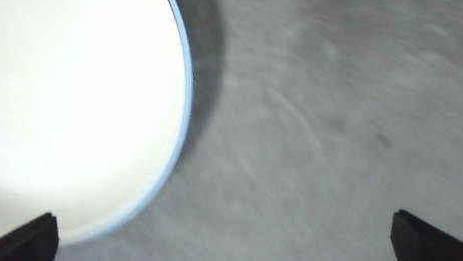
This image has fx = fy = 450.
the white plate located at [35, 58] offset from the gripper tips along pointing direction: 15.5 centimetres.
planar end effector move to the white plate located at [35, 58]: Left: 11.0 centimetres, then up: 0.8 centimetres.
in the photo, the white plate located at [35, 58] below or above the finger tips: Above.
